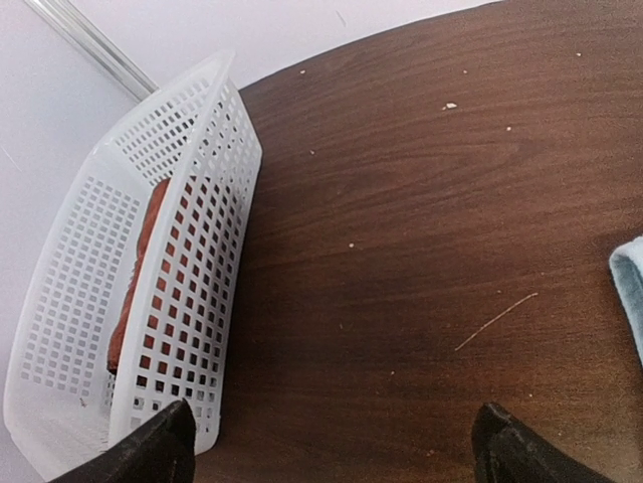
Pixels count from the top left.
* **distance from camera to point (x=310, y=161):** 11.4 inches
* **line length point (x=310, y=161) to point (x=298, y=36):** 8.3 inches
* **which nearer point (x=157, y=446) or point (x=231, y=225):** point (x=157, y=446)
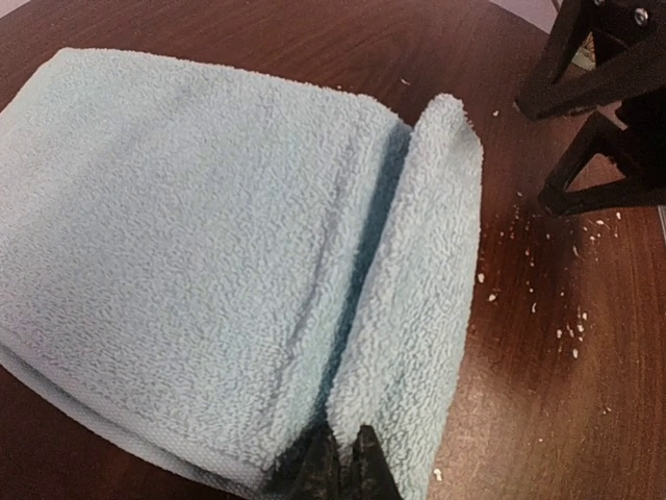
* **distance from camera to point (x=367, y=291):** 4.1 inches
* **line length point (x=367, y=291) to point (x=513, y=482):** 3.7 inches
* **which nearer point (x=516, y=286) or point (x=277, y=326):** point (x=277, y=326)
